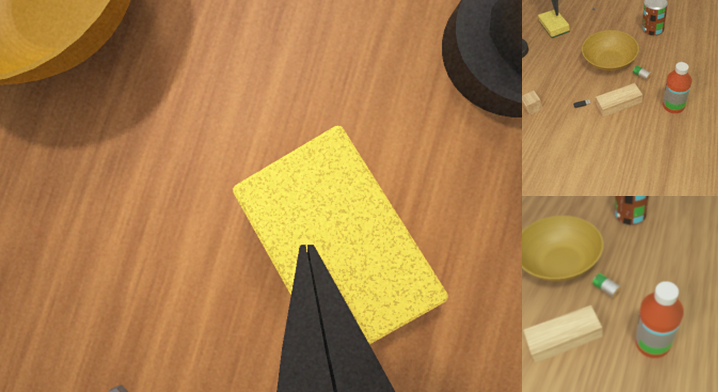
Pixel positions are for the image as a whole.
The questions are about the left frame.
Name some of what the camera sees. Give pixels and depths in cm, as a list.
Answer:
- sponge [342, 232]: 14.1 cm
- bowl [28, 12]: 22.1 cm

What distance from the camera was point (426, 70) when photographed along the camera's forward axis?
175mm

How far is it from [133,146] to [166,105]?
0.118 feet

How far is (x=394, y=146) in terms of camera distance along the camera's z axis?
173 mm

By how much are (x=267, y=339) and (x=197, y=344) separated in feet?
0.147

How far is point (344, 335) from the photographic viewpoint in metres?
0.073

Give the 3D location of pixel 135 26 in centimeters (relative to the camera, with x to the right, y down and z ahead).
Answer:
(-8.7, -11.8, 21.1)

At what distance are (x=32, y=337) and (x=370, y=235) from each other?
22.5cm

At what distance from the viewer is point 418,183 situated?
0.550 feet

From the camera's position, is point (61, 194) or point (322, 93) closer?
point (322, 93)

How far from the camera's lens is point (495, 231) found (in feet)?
0.516

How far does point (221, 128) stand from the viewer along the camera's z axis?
19.2 centimetres

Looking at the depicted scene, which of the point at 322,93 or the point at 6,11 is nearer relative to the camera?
the point at 322,93

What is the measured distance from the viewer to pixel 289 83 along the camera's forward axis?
7.43 inches

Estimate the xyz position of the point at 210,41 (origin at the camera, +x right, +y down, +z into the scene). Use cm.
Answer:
(-3.4, -10.5, 20.1)

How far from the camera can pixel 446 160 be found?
0.167 m

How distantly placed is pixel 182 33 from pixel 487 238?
0.237 meters

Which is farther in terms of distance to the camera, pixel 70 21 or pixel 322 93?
pixel 70 21
